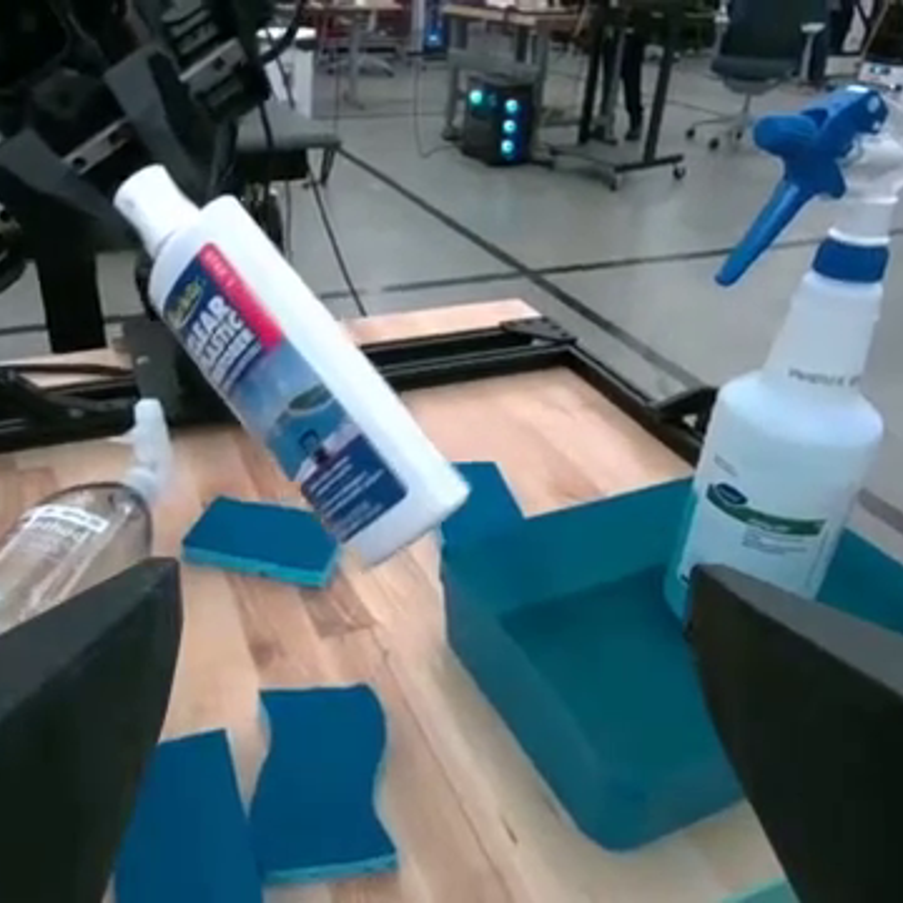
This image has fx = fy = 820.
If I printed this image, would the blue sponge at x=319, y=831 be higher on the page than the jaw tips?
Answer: no
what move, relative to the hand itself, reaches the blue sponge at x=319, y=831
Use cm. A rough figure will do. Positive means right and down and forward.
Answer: -3, 25, 20
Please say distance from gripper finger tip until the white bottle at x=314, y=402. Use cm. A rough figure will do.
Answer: 20
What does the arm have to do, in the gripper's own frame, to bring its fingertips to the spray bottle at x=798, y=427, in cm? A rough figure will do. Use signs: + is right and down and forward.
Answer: 22, 8, 31
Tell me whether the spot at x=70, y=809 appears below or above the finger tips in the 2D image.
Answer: below
